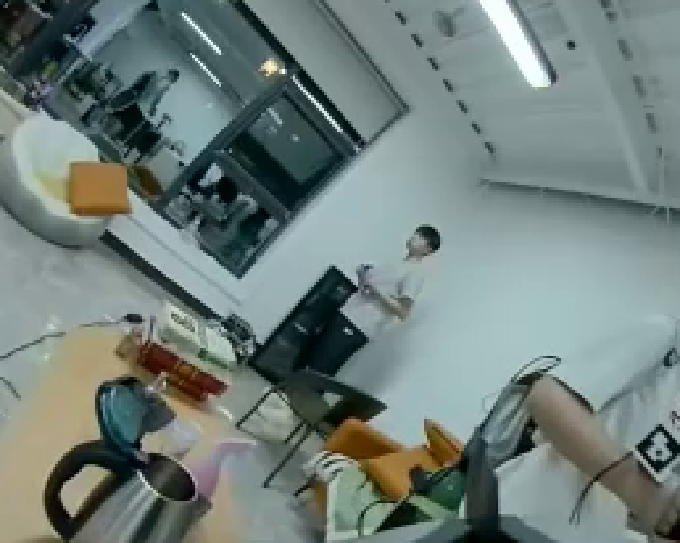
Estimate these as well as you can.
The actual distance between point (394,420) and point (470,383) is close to 0.6 m.
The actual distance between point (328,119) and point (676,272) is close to 3.0 m.
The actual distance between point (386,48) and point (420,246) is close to 1.8 m.
